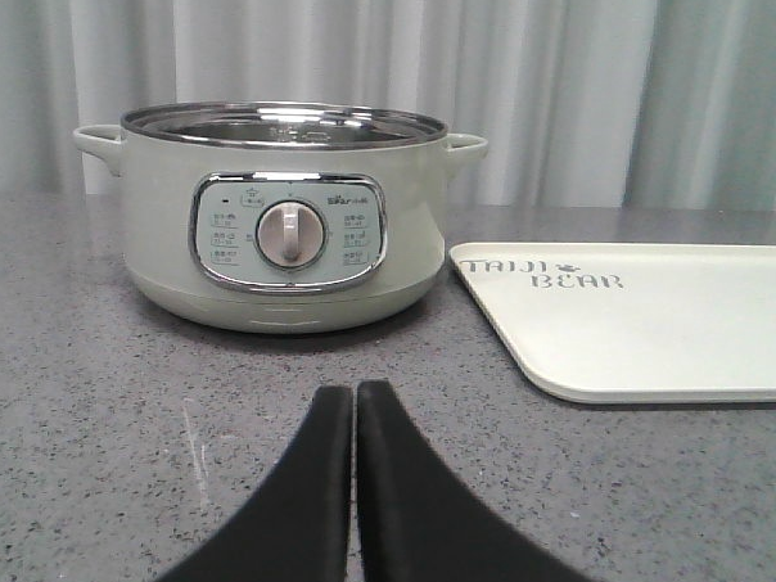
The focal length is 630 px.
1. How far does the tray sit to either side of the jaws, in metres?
right by 0.192 metres
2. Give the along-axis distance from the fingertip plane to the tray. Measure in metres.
0.313 metres
